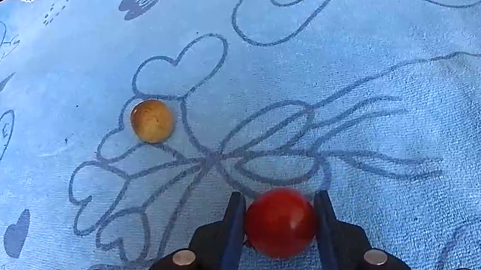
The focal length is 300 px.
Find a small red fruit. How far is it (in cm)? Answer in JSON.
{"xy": [280, 227], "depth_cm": 10.7}
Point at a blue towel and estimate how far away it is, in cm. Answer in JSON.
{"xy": [380, 95], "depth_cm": 16.7}
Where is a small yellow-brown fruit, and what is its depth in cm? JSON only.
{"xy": [153, 120], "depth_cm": 16.0}
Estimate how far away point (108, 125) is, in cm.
18.7
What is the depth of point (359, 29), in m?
0.206
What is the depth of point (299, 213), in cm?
10.9
